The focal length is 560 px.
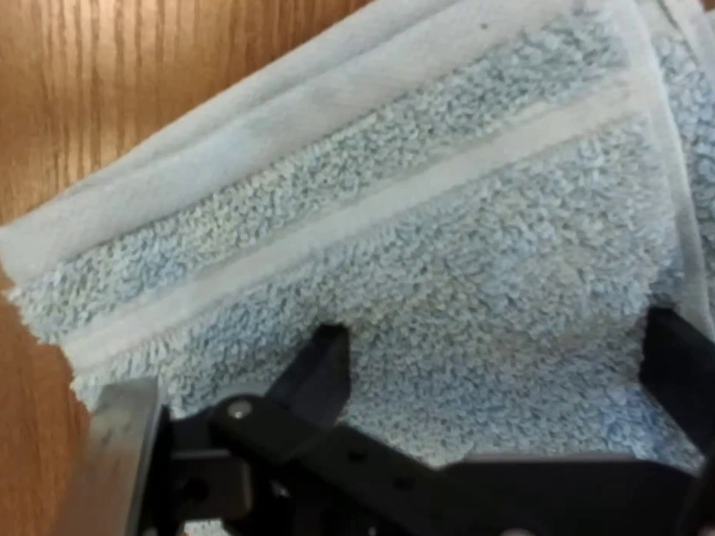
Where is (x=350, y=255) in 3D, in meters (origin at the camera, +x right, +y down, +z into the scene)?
(-0.002, -0.003, 0.143)

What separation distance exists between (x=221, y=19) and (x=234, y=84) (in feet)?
0.047

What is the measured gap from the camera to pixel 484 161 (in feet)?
0.445

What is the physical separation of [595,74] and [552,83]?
1.0cm

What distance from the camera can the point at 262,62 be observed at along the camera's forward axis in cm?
13.5

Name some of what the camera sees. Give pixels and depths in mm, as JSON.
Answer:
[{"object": "towel", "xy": [455, 246], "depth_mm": 140}]

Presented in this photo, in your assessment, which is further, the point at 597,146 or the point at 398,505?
the point at 597,146

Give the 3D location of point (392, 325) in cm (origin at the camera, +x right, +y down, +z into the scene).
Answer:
(1.0, 1.5, 14.9)

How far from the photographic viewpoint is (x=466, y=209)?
0.138 metres

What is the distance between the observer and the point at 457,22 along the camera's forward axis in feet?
0.418

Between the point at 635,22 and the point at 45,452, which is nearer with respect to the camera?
the point at 635,22

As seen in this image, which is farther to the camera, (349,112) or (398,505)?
(349,112)

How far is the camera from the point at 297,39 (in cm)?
13.4

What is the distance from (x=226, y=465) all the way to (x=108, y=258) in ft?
0.239

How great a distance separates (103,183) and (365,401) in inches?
3.47

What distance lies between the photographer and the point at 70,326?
15.2 centimetres

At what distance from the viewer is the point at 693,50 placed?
128mm

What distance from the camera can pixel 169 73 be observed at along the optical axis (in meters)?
0.135
